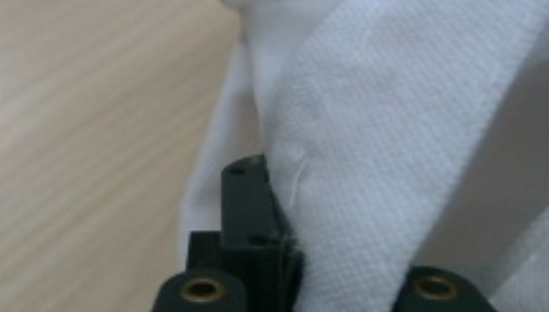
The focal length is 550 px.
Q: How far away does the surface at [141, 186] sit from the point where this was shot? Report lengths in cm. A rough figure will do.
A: about 20 cm
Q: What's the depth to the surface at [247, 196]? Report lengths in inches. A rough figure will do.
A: about 4 in
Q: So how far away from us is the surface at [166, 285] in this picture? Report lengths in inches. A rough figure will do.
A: about 3 in
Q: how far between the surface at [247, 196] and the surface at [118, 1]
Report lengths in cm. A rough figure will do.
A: about 21 cm
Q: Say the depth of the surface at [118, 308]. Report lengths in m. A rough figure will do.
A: about 0.17 m
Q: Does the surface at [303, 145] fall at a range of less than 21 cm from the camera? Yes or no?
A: yes
